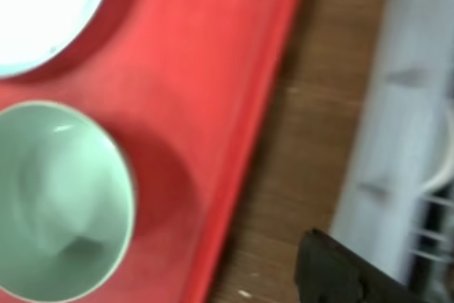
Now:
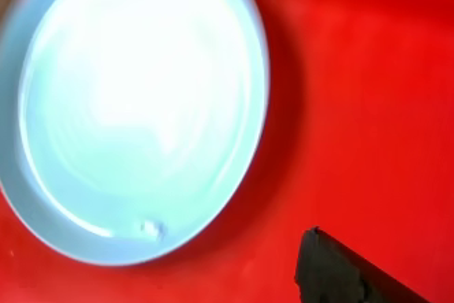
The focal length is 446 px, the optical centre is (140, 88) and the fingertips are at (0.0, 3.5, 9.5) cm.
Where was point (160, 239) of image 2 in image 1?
[50, 53]
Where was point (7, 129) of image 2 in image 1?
out of view
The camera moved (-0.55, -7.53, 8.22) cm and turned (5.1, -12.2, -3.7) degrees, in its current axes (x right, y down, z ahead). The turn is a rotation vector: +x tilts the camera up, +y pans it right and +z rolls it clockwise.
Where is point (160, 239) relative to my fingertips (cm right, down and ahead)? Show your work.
Match in image 1: (50, 53)
Lens distortion: small
Corrected for the turn = (50, 53) rotated by (-5.1, 12.2, 3.7) degrees = (147, 91)
Shift in y = 91 − 239 = -148 px
Pixels from centre = 91 − 88 = 3 px
Depth = (focal length × move down − pixels from centre × move ahead) ÷ shift = (446 × (-7.53) − 3 × 8.22) ÷ (-148) = (-3358.38 − 24.66) ÷ (-148) = -3383.04 ÷ (-148) = 22.9 cm
Right of the camera = (x − centre x) × depth ÷ focal length = (160 − 140) × 22.9 ÷ 446 = 1.0 cm
Down from the camera = (y − centre y) × depth ÷ focal length = (239 − 88) × 22.9 ÷ 446 = 7.8 cm
Offset = (right, down, depth) − fingertips = (1.0, 7.8, 22.9) − (0.0, 3.5, 9.5) = (1.0, 4.3, 13.4) cm
Between the fingers? no
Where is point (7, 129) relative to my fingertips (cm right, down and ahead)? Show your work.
Match in image 1: out of view, so can't triangulate
Estimated depth ≈ 28.9 cm
Right of the camera = (x − centre x) × depth ÷ focal length = (7 − 140) × 28.9 ÷ 446 = -8.6 cm
Down from the camera = (y − centre y) × depth ÷ focal length = (129 − 88) × 28.9 ÷ 446 = 2.7 cm
Offset = (right, down, depth) − fingertips = (-8.6, 2.7, 28.9) − (0.0, 3.5, 9.5) = (-8.6, -0.8, 19.4) cm
Between the fingers? no
